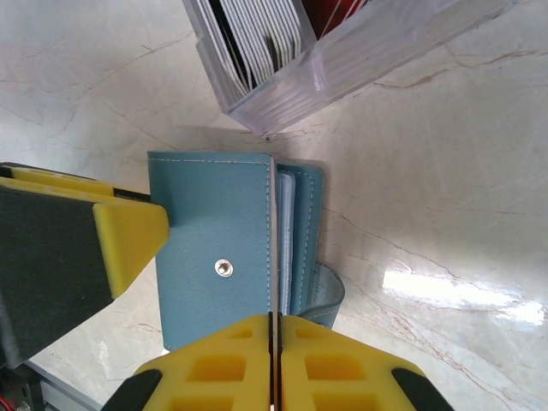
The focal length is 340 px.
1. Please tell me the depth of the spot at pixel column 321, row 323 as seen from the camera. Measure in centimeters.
About 13.5 cm.
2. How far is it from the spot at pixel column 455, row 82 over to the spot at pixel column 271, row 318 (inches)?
About 3.7 in.
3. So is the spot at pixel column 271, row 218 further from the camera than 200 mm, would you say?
No.
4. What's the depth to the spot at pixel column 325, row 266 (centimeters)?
About 14.4 cm.
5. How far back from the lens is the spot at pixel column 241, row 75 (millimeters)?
About 83 mm.
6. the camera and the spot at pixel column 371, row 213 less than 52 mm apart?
No.
